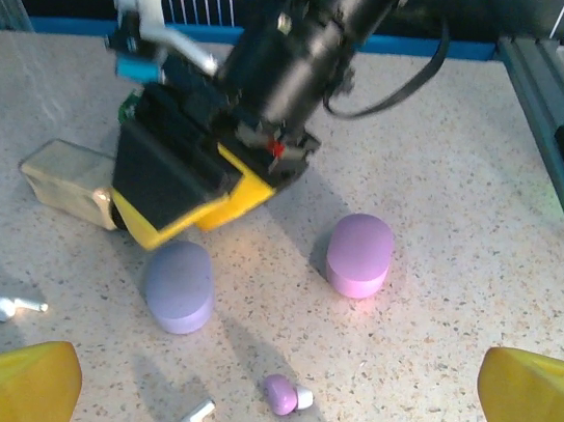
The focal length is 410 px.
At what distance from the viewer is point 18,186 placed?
346 millimetres

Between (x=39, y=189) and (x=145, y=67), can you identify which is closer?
(x=145, y=67)

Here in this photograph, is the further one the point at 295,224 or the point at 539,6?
the point at 539,6

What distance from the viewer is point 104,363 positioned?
0.772ft

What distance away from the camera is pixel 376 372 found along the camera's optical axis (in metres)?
0.231

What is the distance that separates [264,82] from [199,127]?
3.9 cm

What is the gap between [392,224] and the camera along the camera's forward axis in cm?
31.1

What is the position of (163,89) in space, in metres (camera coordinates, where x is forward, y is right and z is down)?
(0.197, -0.058, -0.059)

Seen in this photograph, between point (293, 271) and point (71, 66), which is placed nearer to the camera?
point (293, 271)

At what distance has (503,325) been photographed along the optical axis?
25.1cm

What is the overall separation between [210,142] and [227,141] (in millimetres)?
16

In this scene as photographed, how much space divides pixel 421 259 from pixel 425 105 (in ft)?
0.686

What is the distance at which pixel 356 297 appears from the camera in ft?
0.855

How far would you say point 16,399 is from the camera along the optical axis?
6.9 cm

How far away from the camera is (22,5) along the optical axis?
24.66 inches

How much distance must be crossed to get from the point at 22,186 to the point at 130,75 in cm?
18.6

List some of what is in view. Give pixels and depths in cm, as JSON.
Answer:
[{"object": "purple case", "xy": [359, 255], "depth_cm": 25.7}]

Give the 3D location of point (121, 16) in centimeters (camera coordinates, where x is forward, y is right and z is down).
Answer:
(23.2, -9.3, -11.3)
